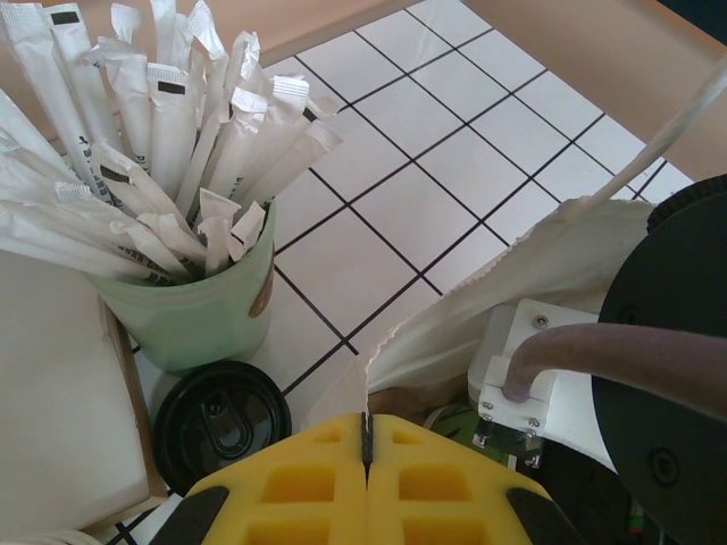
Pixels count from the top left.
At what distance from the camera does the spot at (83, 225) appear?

0.172 m

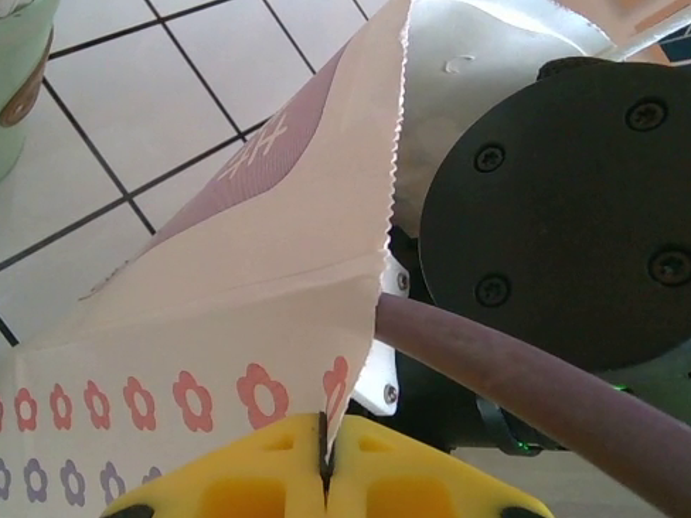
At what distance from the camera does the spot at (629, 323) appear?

0.084 m

